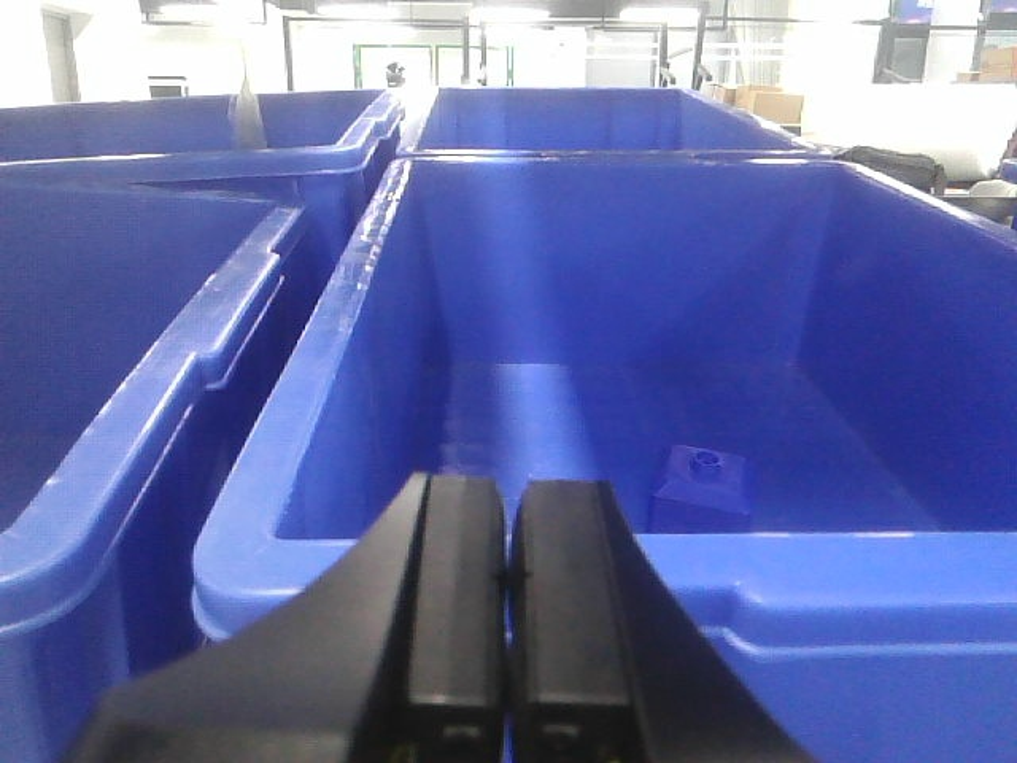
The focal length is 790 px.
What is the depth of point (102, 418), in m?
0.229
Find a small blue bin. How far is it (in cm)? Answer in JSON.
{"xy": [467, 118], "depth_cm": 94.9}
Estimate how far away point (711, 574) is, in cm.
17.0
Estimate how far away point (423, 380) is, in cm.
58.8
